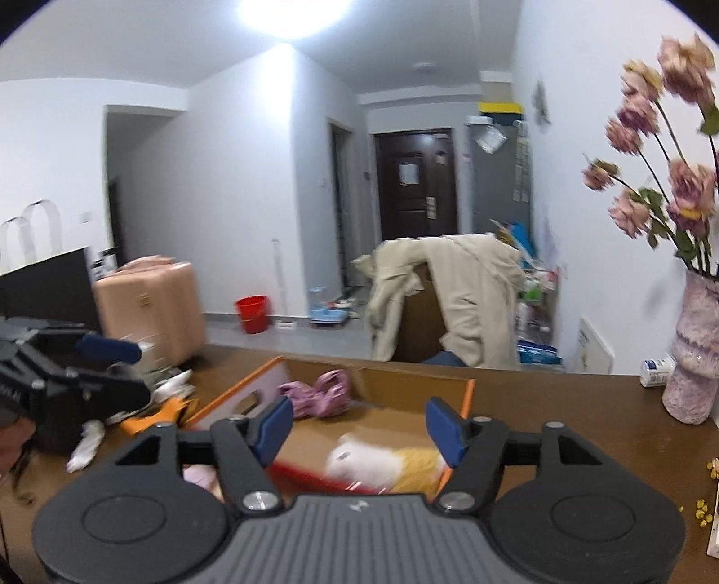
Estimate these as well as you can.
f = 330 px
am i right that pixel (350, 392) is further from camera than pixel (126, 98)
Write 1 for yes and 0 for no.

0

am i right that pixel (411, 420) is further from camera than pixel (357, 486)
Write 1 for yes and 0 for no.

1

am i right that pixel (145, 244) is further from camera than pixel (251, 232)
Write 1 for yes and 0 for no.

1

